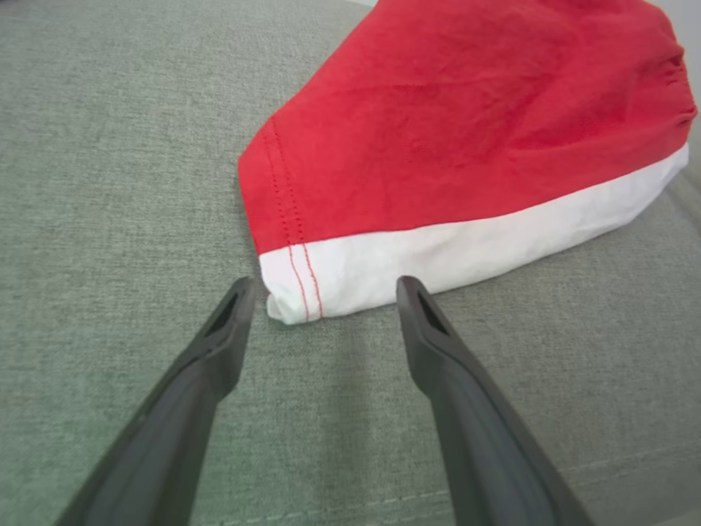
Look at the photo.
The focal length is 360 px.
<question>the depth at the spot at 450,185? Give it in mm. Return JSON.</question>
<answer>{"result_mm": 166}</answer>
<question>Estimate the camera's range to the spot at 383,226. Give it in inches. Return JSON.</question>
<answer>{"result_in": 5.4}</answer>
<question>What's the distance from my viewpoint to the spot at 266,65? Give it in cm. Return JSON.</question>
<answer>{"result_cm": 19.2}</answer>
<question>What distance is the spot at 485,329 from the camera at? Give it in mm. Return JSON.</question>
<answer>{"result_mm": 142}</answer>
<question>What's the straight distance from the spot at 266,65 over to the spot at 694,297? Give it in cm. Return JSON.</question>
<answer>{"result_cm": 25.6}</answer>
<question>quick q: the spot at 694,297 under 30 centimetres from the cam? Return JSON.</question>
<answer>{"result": true}</answer>
